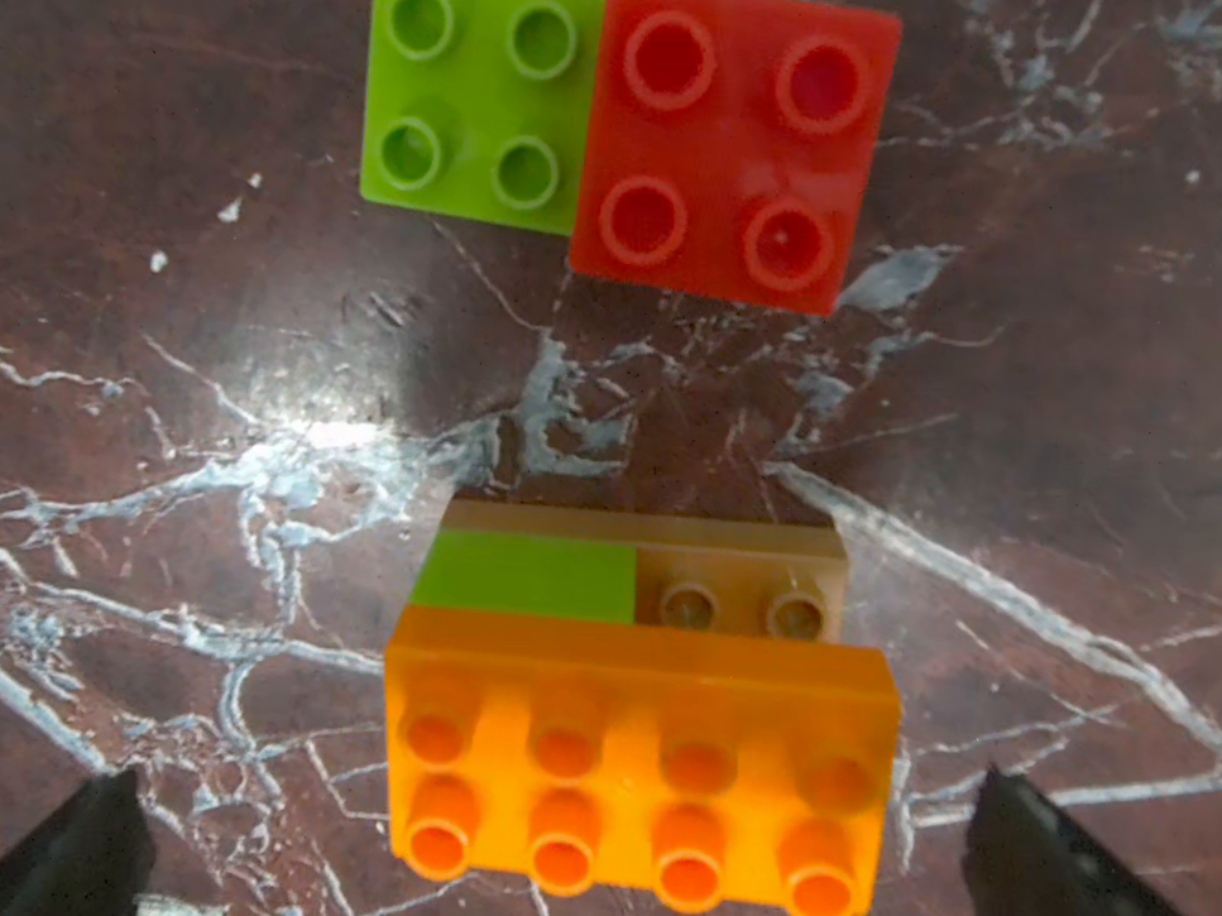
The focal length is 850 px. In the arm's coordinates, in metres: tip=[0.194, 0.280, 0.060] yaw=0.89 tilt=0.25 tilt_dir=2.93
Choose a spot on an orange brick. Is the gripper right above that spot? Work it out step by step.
Orange brick: at (640, 772)
Where the gripper would land: (562, 767)
Error right in the picture ≈ 0.009 m
Error up in the picture ≈ 0.000 m
Picture right, in the arm's axes = (cos(yaw), sin(yaw)) = (cos(0.89), sin(0.89)) = (0.629, 0.777)
Picture up, in the arm's axes = (-sin(yaw), cos(yaw)) = (-0.777, 0.629)
Move = error right * picture right + error up * picture up = 0.009 * (0.629, 0.777) + 0.000 * (-0.777, 0.629) = (0.006, 0.007) m
Goal = tip + move = (0.194, 0.280) + (0.006, 0.007) = (0.200, 0.287) m
Distance to move = sqrt(0.006^2 + 0.007^2) = 0.009 m
Lined up (within 0.02 m)? 0.009 < 0.02, so yes
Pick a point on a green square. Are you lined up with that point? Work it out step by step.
Green square: at (480, 95)
Where the gripper would land: (562, 767)
Error right in the picture ≈ -0.015 m
Error up in the picture ≈ 0.073 m
Picture right, in the arm's axes = (cos(yaw), sin(yaw)) = (cos(0.89), sin(0.89)) = (0.629, 0.777)
Picture up, in the arm's axes = (-sin(yaw), cos(yaw)) = (-0.777, 0.629)
Move = error right * picture right + error up * picture up = -0.015 * (0.629, 0.777) + 0.073 * (-0.777, 0.629) = (-0.066, 0.034) m
Goal = tip + move = (0.194, 0.280) + (-0.066, 0.034) = (0.128, 0.314) m
Distance to move = sqrt((-0.066)^2 + 0.034^2) = 0.074 m
Lined up (within 0.02 m)? 0.074 >= 0.02, so no
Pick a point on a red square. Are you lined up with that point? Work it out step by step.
Red square: at (734, 143)
Where the gripper would land: (562, 767)
Error right in the picture ≈ 0.017 m
Error up in the picture ≈ 0.068 m
Picture right, in the arm's axes = (cos(yaw), sin(yaw)) = (cos(0.89), sin(0.89)) = (0.629, 0.777)
Picture up, in the arm's axes = (-sin(yaw), cos(yaw)) = (-0.777, 0.629)
Move = error right * picture right + error up * picture up = 0.017 * (0.629, 0.777) + 0.068 * (-0.777, 0.629) = (-0.042, 0.056) m
Goal = tip + move = (0.194, 0.280) + (-0.042, 0.056) = (0.152, 0.336) m
Distance to move = sqrt((-0.042)^2 + 0.056^2) = 0.070 m
Lined up (within 0.02 m)? 0.070 >= 0.02, so no
